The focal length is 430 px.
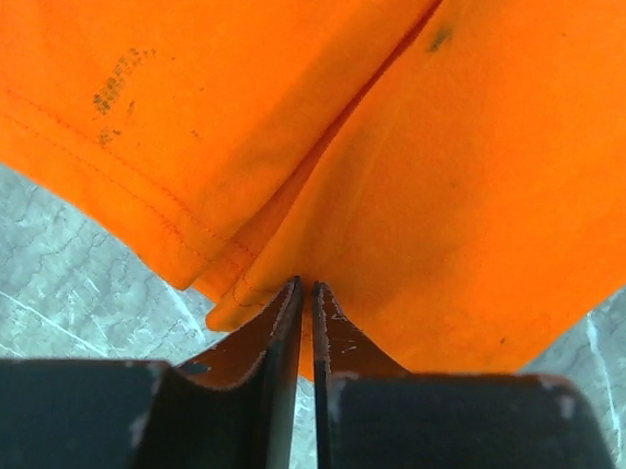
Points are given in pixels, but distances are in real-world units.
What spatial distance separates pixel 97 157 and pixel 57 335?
0.08m

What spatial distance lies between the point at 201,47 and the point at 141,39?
0.02 metres

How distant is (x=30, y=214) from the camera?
0.473 feet

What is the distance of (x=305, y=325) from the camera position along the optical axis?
10.1 centimetres

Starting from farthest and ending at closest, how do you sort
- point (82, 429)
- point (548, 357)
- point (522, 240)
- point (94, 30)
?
point (548, 357) → point (522, 240) → point (94, 30) → point (82, 429)

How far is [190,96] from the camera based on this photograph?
12.6 centimetres

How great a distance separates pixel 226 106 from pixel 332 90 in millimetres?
31

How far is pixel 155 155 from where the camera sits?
133 mm

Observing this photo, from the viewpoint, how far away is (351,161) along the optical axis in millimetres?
132

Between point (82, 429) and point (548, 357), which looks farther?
point (548, 357)

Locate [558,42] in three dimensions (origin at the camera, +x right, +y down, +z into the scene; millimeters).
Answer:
(68, -54, 117)

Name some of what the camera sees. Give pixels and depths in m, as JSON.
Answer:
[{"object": "folded orange cloth", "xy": [435, 193], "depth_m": 0.135}]

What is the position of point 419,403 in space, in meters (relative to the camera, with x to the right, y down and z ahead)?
(0.008, 0.013, 0.032)

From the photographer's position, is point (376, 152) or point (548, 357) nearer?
point (376, 152)

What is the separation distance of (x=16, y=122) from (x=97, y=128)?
0.076 feet

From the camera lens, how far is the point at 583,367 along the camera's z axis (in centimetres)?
16.8

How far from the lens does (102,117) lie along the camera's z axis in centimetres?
13.0

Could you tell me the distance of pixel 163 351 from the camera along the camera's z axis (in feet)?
0.55
